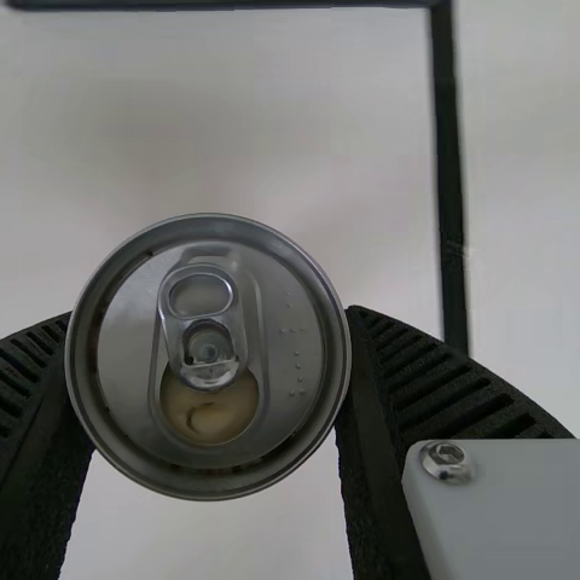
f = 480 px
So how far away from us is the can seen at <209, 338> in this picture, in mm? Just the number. 88
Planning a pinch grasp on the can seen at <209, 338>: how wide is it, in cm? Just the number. 5.4
